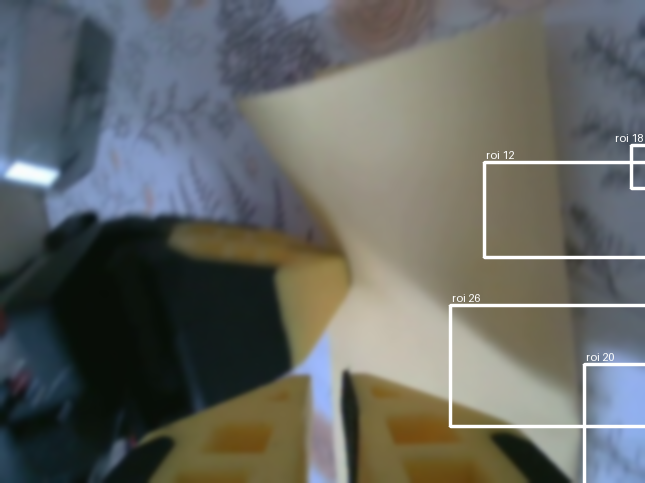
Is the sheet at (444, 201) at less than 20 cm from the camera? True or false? True.
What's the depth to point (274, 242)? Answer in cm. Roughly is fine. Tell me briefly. The estimated depth of point (274, 242) from the camera is 15 cm.
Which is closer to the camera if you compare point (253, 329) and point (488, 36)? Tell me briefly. Between point (253, 329) and point (488, 36), the lens is nearest to point (488, 36).
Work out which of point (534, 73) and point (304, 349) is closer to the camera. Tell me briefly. In the comparison between point (534, 73) and point (304, 349), the closer to the camera is point (534, 73).
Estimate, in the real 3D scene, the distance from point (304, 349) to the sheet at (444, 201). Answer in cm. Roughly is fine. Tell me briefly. Between point (304, 349) and the sheet at (444, 201), the distance is 6 cm.
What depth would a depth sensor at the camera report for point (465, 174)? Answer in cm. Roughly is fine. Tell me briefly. From where the picture was taken, point (465, 174) is about 10 cm away.
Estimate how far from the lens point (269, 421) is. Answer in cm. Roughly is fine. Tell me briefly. Along the camera's viewing axis, point (269, 421) is 7 cm out.
